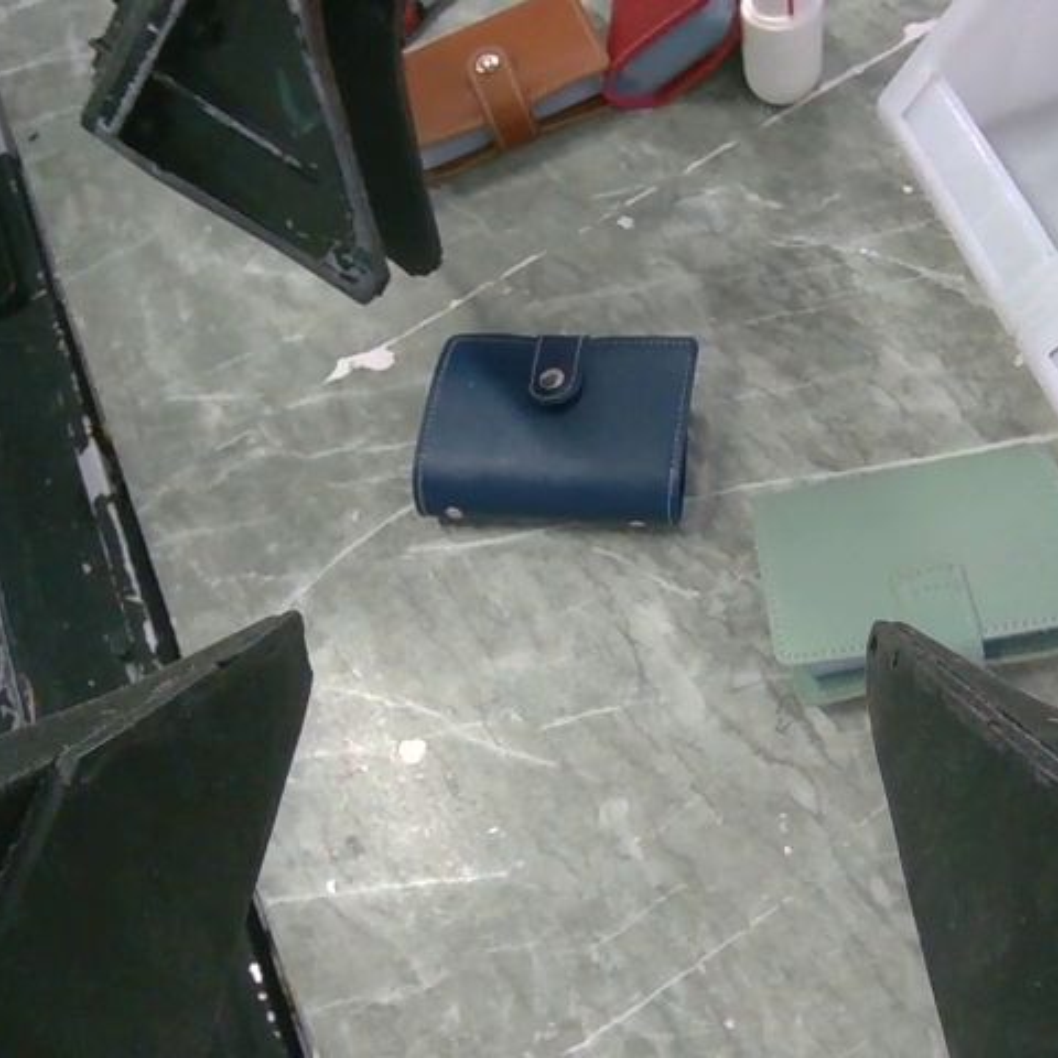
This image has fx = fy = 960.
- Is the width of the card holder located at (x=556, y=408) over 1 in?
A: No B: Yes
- B
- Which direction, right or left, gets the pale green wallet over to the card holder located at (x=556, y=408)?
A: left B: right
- A
